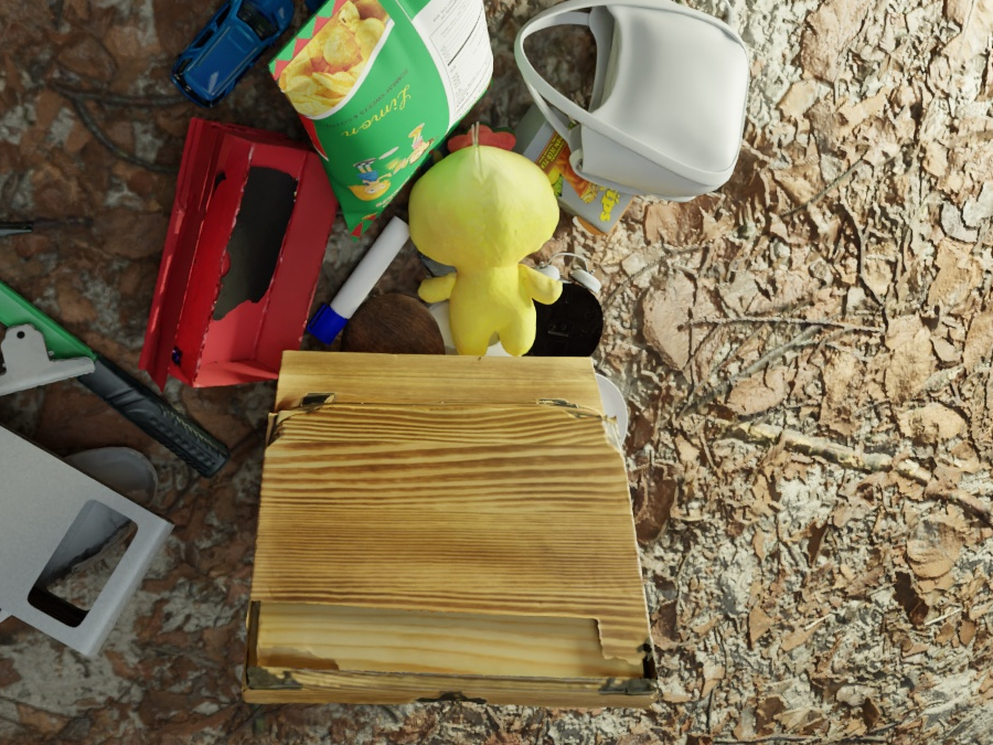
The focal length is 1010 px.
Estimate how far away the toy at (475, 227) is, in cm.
90.1
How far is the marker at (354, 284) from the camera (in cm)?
94.1
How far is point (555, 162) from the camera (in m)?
0.931
